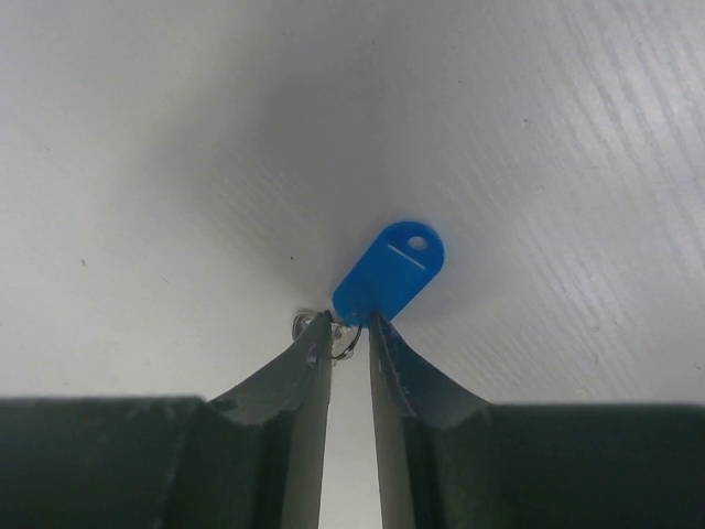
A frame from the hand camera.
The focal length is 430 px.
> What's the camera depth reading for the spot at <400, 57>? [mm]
103 mm.
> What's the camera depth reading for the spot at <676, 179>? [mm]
104 mm.
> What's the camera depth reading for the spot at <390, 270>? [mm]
136 mm.
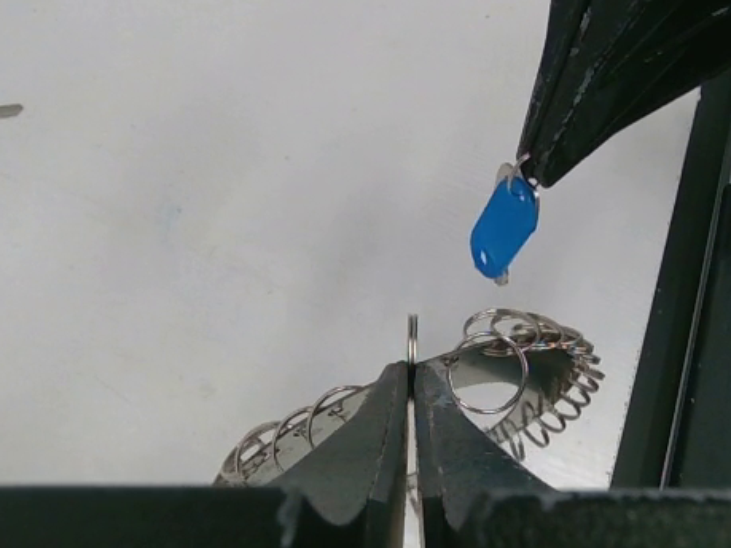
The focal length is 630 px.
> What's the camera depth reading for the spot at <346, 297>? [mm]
379 mm.
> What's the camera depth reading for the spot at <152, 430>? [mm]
335 mm.
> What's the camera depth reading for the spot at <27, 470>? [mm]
321 mm.
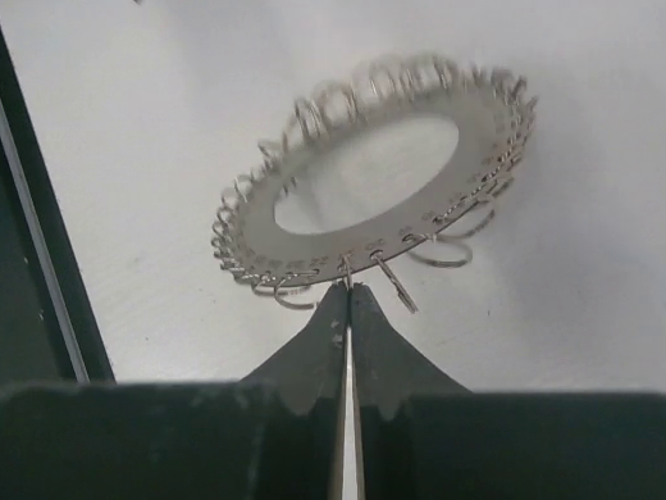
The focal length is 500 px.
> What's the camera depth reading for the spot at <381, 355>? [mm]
92 mm.
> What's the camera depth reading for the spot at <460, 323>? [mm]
247 mm.
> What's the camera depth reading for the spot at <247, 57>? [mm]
293 mm.
